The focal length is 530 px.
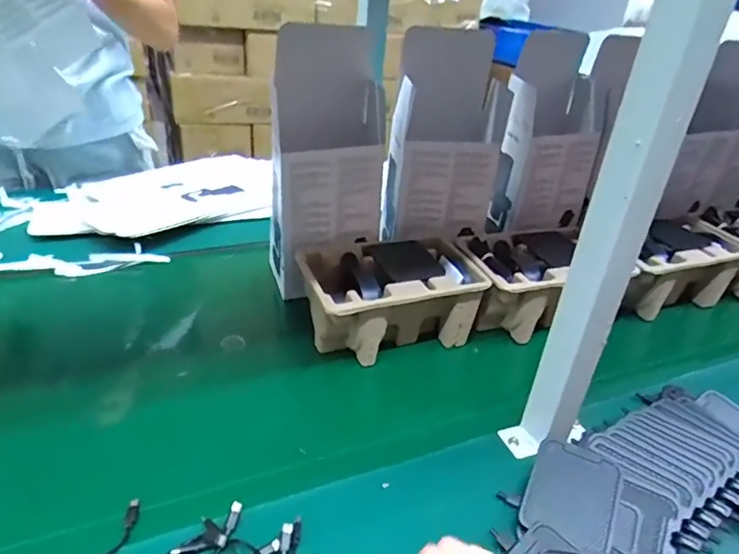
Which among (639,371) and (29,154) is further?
(29,154)

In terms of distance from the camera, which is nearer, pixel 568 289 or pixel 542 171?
pixel 568 289

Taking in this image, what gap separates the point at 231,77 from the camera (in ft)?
6.008

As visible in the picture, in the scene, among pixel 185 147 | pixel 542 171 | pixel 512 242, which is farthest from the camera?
pixel 185 147

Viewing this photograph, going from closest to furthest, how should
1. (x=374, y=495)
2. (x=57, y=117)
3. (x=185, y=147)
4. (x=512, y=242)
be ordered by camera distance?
(x=374, y=495) → (x=512, y=242) → (x=57, y=117) → (x=185, y=147)

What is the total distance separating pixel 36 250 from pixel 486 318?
2.304 ft

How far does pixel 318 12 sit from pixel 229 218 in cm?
124.3

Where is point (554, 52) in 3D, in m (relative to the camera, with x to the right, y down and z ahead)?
(0.343, -0.416, 0.974)

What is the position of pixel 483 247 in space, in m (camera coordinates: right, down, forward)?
(0.158, -0.042, 0.734)

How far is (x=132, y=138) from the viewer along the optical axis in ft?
3.707

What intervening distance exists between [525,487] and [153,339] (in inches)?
41.18

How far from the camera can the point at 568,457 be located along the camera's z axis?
0.524 meters

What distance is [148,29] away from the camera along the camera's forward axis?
3.282 ft

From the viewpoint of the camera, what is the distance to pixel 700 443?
55.2cm

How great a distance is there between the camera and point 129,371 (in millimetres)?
1304

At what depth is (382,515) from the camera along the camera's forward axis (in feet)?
1.607

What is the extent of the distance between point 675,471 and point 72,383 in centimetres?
120.9

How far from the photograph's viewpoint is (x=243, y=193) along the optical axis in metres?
1.018

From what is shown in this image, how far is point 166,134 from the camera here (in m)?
2.504

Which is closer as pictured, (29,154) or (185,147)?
(29,154)

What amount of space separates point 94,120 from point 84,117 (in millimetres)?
20

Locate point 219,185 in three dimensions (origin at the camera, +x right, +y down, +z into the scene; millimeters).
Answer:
(-298, -182, 1048)
